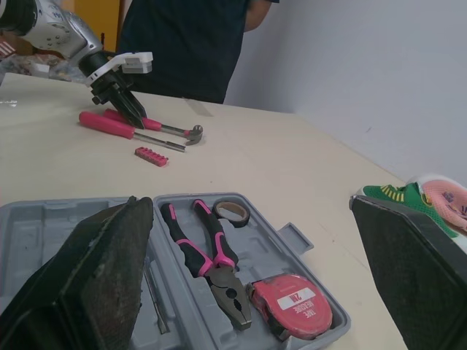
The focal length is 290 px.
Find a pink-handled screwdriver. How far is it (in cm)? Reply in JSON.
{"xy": [91, 120], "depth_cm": 44.0}
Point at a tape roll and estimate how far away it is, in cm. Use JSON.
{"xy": [232, 211], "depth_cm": 34.3}
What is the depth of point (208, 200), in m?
0.34
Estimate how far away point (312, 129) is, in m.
0.87
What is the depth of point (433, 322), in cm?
6.2
